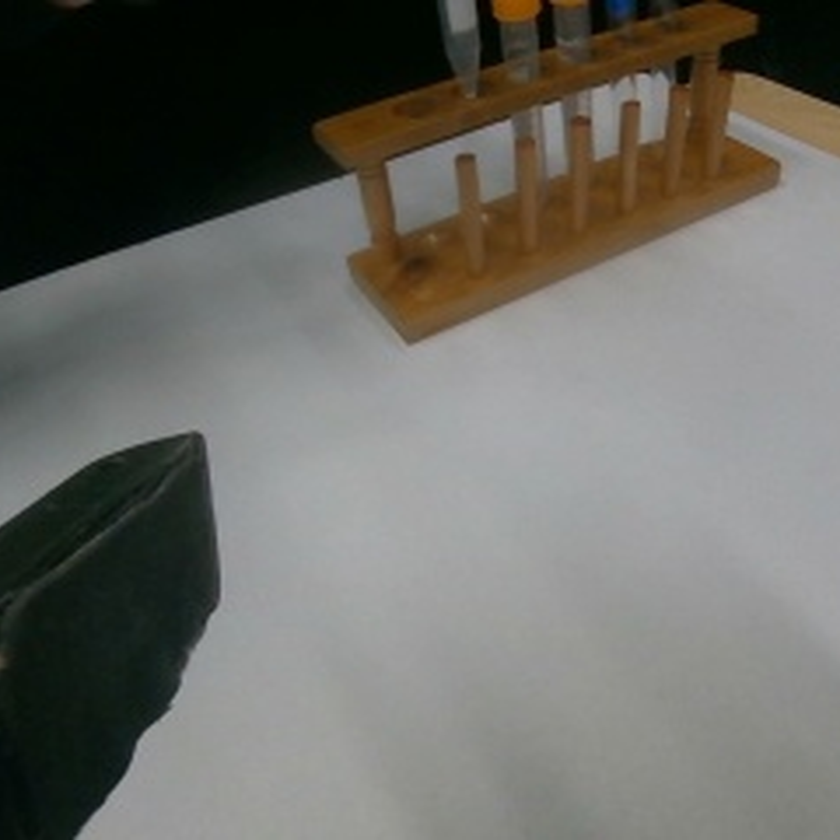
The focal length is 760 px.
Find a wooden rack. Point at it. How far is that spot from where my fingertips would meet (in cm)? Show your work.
Where the fingertips would meet: at (566, 463), depth ≈ 11.2 cm
Wooden rack: at (442, 271), depth ≈ 37.1 cm
Ahead = object depth - fingertip depth = 37.1 - 11.2 = 25.9 cm
Right of the fingertips ≈ -4.0 cm
Down from the fingertips ≈ -7.9 cm
Total distance = sqrt(ahead^2 + right^2 + down^2) = sqrt(25.9^2 + (-4.0)^2 + (-7.9)^2) = 27.4 cm
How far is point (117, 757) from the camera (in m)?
0.07
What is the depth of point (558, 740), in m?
0.22
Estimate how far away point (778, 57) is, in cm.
143.7
